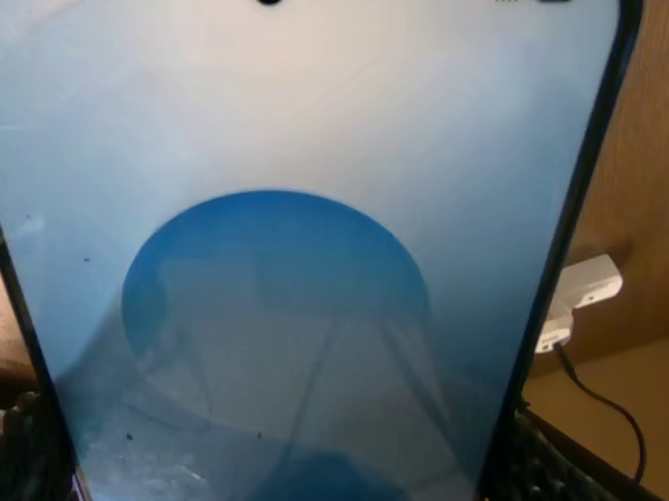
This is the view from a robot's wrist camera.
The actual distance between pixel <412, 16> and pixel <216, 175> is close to 29 mm.
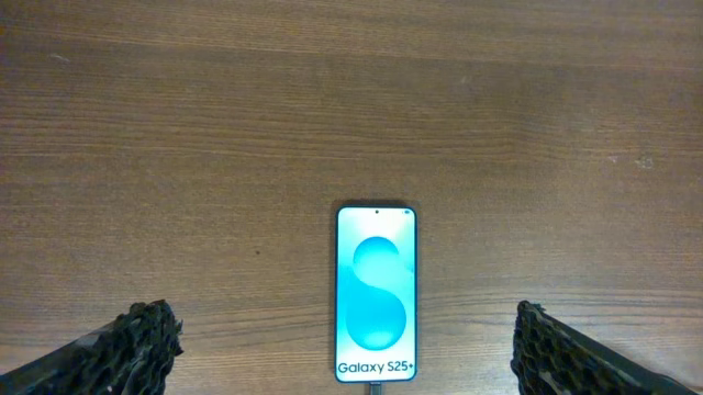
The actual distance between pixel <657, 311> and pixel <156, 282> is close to 498 mm.
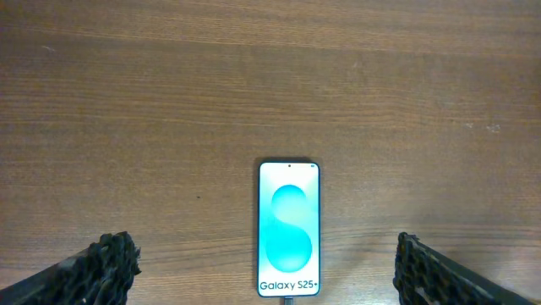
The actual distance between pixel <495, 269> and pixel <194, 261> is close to 397 mm.
